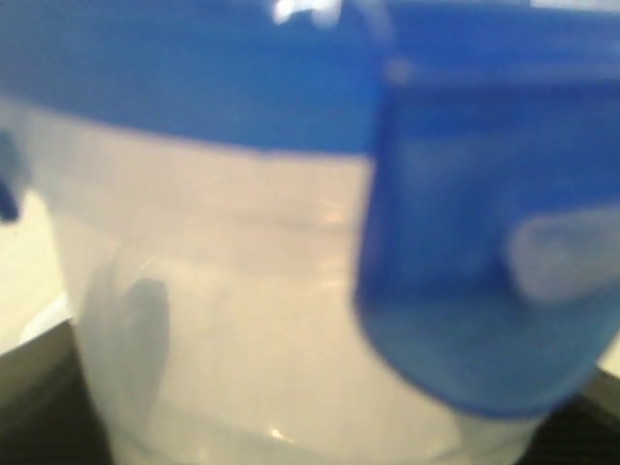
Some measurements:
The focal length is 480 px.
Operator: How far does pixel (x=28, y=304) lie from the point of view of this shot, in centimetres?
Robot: 29.7
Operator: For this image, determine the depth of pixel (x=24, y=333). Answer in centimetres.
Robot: 27.4
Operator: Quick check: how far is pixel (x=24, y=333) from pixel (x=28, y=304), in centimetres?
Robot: 2.9
